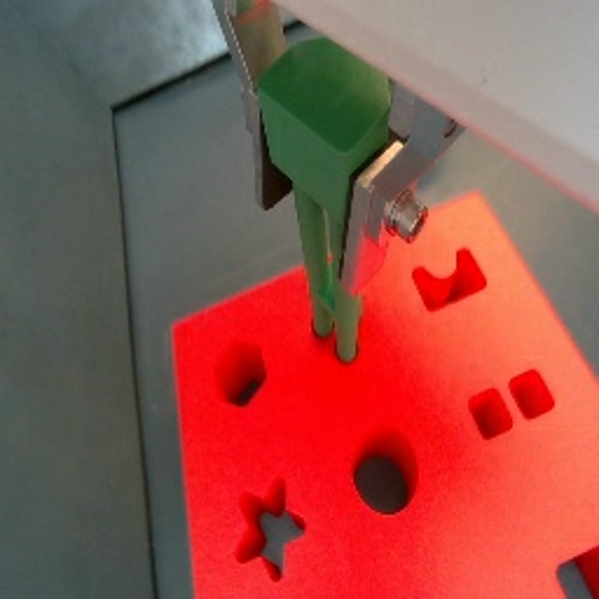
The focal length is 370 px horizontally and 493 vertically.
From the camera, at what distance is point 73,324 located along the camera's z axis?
11.00 inches

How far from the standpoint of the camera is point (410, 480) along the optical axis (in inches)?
8.50

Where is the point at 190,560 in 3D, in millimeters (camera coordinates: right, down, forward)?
(-66, 127, 237)

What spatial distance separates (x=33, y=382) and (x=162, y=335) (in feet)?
0.314

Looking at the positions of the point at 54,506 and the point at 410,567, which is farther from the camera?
the point at 54,506

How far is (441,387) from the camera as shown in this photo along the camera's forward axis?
0.209 metres

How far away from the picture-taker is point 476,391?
8.06 inches

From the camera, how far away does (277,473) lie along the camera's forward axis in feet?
0.667

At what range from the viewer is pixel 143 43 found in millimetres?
446

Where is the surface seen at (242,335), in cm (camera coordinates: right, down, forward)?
(-3.3, 1.7, 24.3)

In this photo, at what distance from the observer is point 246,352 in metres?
0.249

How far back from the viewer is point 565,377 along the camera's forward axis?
20.0cm

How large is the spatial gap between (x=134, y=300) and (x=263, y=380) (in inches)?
5.72

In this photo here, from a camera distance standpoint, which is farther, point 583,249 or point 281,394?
point 583,249

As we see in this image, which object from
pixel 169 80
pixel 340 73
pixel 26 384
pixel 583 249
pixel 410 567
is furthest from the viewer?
pixel 169 80

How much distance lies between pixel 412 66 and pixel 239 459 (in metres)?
0.180

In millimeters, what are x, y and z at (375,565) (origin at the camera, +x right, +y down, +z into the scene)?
(41, 97, 179)

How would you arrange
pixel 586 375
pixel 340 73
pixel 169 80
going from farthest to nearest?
pixel 169 80 > pixel 586 375 > pixel 340 73

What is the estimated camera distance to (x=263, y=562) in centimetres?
18.7

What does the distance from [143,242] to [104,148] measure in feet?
0.376

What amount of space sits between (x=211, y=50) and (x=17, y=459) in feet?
1.305

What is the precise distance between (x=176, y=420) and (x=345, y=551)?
0.499 ft

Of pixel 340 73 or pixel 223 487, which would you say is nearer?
pixel 340 73
